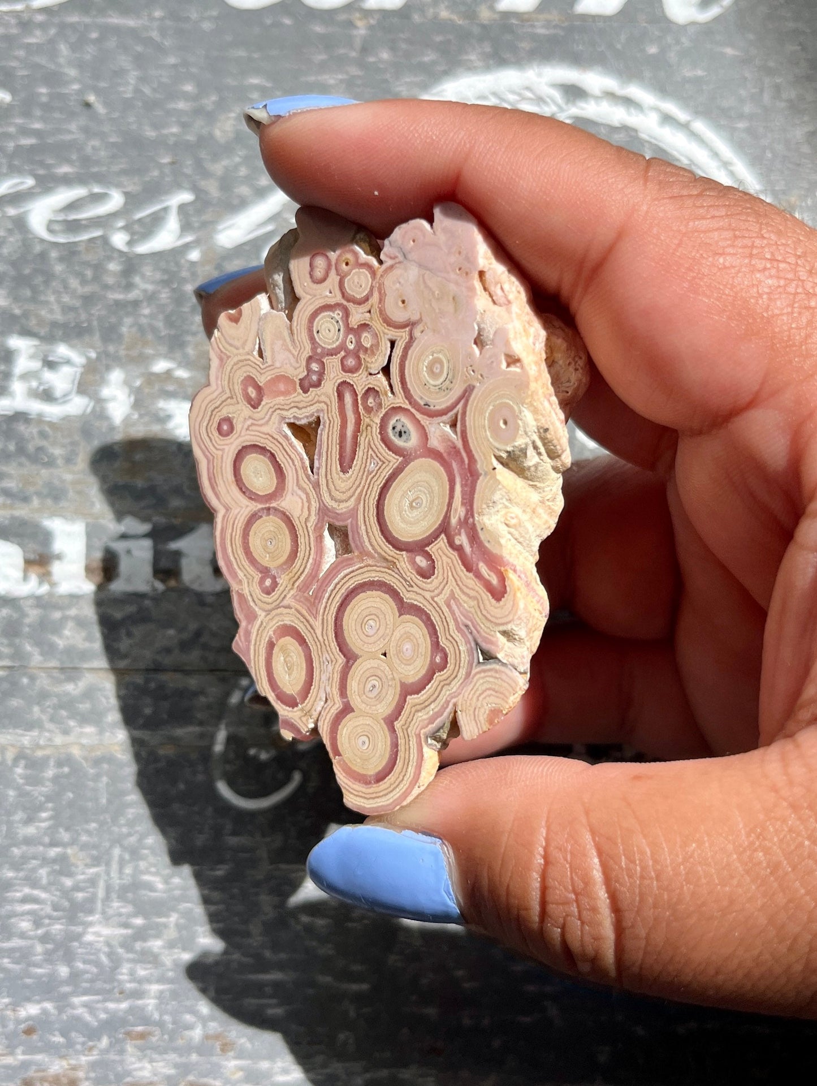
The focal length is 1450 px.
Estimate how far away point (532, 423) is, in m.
0.150
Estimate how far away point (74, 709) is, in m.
0.199
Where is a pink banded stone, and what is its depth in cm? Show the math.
Pixel: (387, 487)
Opposite edges: (382, 808), (395, 231)
Size in pixels = √((395 - 382)² + (808 - 231)²) = 577 px
Actual size ≈ 6.3 cm
Depth = focal length · actual size / size in pixels = 1450 · 6.3 / 577 = 15.8 cm
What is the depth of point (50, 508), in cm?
20.5
